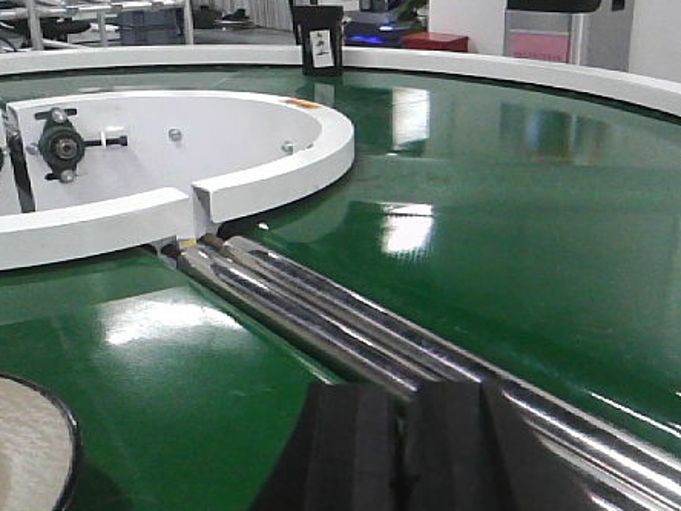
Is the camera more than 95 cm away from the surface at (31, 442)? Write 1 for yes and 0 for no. 0
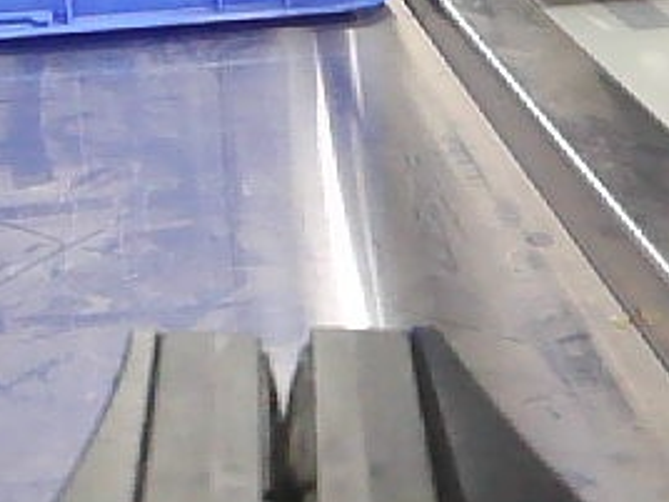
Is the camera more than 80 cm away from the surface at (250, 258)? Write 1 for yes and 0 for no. 0
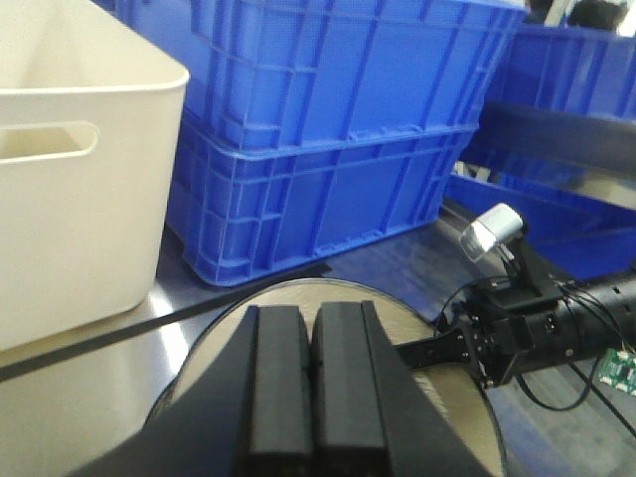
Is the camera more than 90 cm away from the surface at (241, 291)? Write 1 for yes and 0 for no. 0
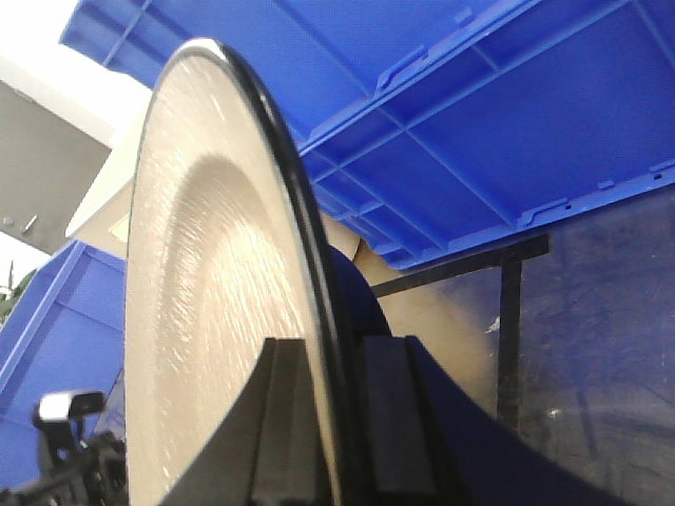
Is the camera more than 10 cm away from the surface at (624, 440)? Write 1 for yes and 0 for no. 1
